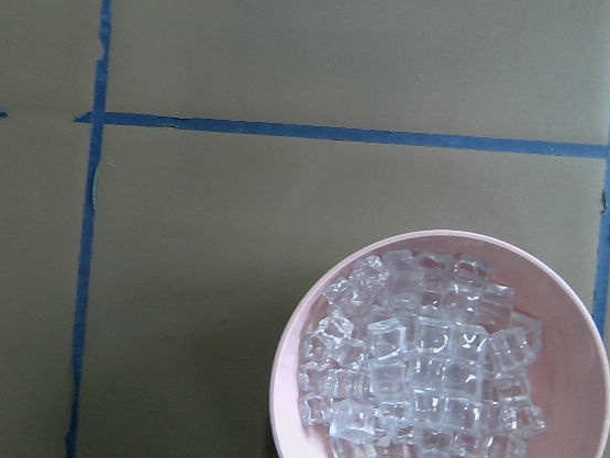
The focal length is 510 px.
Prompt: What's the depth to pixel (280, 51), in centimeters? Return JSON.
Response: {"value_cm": 39.6}

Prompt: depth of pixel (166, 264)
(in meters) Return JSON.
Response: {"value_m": 0.405}

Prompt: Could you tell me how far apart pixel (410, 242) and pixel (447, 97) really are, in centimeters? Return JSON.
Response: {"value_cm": 14.3}

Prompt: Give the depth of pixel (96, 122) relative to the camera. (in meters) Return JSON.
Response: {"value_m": 0.402}

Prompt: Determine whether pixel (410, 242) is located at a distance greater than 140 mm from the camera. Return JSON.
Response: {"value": true}

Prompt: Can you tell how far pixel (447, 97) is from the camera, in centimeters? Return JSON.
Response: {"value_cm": 39.4}

